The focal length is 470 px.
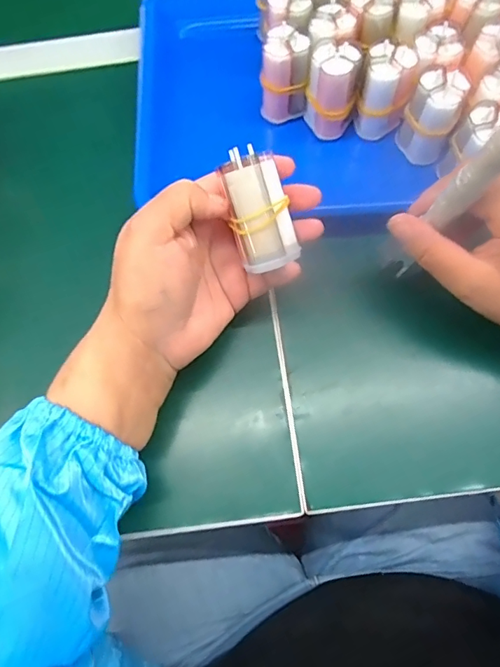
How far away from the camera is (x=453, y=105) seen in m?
0.316

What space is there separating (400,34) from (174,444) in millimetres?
348

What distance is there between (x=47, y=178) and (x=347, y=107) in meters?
0.280

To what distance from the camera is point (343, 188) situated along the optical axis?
421mm

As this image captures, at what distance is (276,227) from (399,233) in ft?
0.240

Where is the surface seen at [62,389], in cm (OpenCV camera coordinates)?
(-10.5, 3.2, 26.5)

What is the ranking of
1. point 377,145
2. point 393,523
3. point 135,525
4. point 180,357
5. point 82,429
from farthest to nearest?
point 393,523 → point 377,145 → point 135,525 → point 180,357 → point 82,429

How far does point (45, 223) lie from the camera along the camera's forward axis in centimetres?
45.0

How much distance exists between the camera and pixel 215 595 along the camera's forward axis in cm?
42.6

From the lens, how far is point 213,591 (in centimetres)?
42.9

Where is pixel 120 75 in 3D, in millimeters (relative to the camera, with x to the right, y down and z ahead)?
(-123, -245, 448)

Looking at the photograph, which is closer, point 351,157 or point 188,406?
point 188,406

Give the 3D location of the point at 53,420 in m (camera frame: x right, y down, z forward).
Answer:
(-0.106, 0.047, 0.255)

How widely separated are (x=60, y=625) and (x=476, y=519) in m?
0.346

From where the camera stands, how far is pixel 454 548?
400mm

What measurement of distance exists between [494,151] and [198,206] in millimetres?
149

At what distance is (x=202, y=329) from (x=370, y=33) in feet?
0.847

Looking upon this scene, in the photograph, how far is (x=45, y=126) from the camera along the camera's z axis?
43.5 centimetres

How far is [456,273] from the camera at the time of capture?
275mm

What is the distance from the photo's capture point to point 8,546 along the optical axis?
22.5cm

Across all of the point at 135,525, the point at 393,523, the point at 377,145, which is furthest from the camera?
the point at 393,523

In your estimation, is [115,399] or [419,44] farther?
[419,44]

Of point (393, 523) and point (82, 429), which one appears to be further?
point (393, 523)
